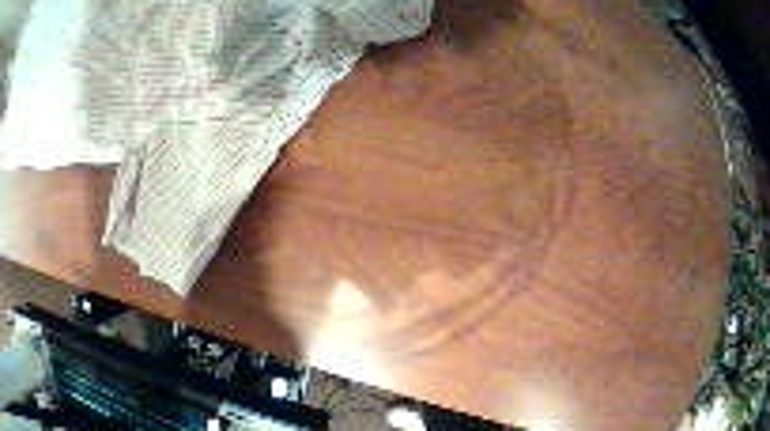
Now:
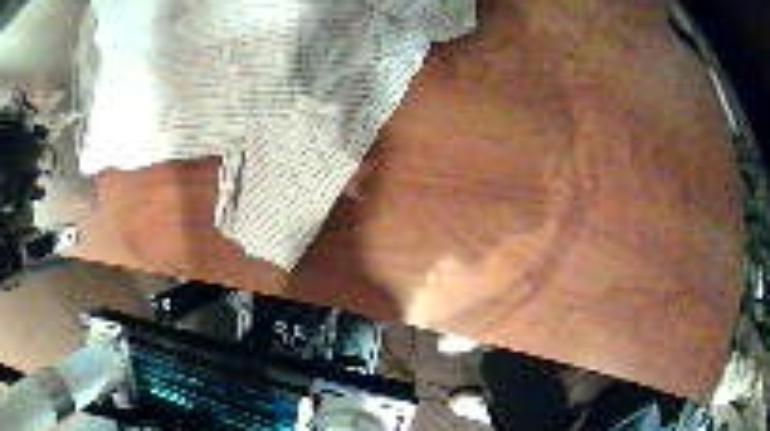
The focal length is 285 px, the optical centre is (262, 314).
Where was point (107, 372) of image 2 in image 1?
[29, 372]
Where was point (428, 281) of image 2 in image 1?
[329, 322]
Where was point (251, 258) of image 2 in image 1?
[143, 277]
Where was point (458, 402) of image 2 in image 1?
[394, 414]
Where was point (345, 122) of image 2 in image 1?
[249, 133]
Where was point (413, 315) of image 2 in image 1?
[311, 357]
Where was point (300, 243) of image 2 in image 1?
[192, 266]
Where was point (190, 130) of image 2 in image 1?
[94, 132]
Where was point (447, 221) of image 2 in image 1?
[358, 257]
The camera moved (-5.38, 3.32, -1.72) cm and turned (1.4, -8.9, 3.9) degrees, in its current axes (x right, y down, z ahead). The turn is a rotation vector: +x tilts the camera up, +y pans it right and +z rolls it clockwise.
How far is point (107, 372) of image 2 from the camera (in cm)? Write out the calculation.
In image 1: (29, 372)
Lens distortion: too large to triangulate
Depth by eye ≈ 47.2 cm
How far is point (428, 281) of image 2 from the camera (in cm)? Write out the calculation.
In image 1: (329, 322)
Lens distortion: too large to triangulate
Depth by eye ≈ 21.3 cm
